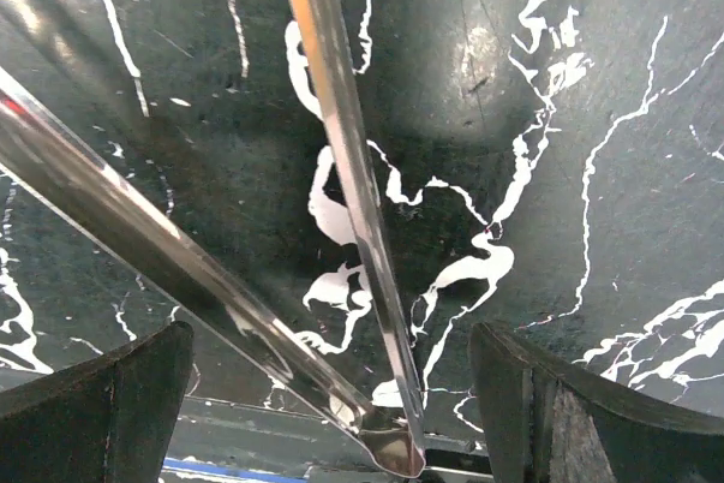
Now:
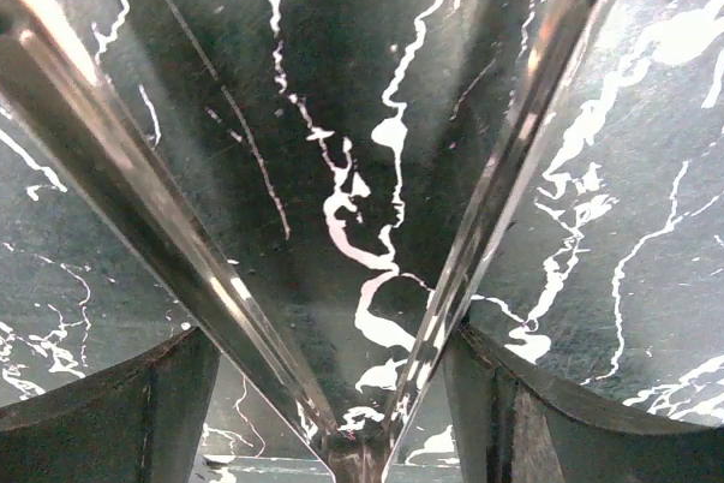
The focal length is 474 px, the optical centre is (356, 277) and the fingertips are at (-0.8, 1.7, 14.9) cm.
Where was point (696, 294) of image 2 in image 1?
[667, 207]
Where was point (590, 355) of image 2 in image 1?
[554, 281]
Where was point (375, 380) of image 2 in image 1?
[325, 293]
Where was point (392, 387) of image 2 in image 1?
[342, 305]
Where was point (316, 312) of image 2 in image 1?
[267, 187]
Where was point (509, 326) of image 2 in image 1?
[472, 229]
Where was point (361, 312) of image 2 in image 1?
[315, 192]
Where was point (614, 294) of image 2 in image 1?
[583, 197]
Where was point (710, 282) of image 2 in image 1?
[681, 191]
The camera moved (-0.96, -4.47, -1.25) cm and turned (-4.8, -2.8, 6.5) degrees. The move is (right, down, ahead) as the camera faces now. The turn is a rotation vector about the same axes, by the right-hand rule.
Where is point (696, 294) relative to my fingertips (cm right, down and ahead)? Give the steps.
In image 1: (667, 207)
Lens distortion: small
Without the rotation = (667, 207) rotated by (4.8, 2.8, -6.5) degrees = (695, 124)
Shift in y = 124 - 294 = -170 px
Pixels from centre = 124 - 277 = -153 px
Depth = (focal length × move down - pixels from centre × move ahead) / shift = (474 × (-4.47) - (-153) × (-1.25)) / (-170) = (-2118.78 - 191.25) / (-170) = -2310.03 / (-170) = 13.6 cm
Right of the camera = (x - centre x) × depth / focal length = (696 - 356) × 13.6 / 474 = 9.8 cm
Down from the camera = (y - centre y) × depth / focal length = (294 - 277) × 13.6 / 474 = 0.5 cm
Offset = (right, down, depth) - fingertips = (9.8, 0.5, 13.6) - (-0.8, 1.7, 14.9) = (10.6, -1.2, -1.3) cm
Is that point where the fingertips would close? no
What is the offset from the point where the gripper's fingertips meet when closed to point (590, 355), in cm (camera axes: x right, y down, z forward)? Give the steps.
In image 1: (554, 281)
Lens distortion: small
Without the rotation = (554, 281) rotated by (4.8, 2.8, -6.5) degrees = (580, 217)
Shift in y = 217 - 355 = -138 px
Pixels from centre = 217 - 277 = -60 px
Depth = (focal length × move down - pixels from centre × move ahead) / shift = (474 × (-4.47) - (-60) × (-1.25)) / (-138) = (-2118.78 - 75) / (-138) = -2193.78 / (-138) = 15.9 cm
Right of the camera = (x - centre x) × depth / focal length = (590 - 356) × 15.9 / 474 = 7.8 cm
Down from the camera = (y - centre y) × depth / focal length = (355 - 277) × 15.9 / 474 = 2.6 cm
Offset = (right, down, depth) - fingertips = (7.8, 2.6, 15.9) - (-0.8, 1.7, 14.9) = (8.6, 0.9, 1.0) cm
Is that point where the fingertips would close? no
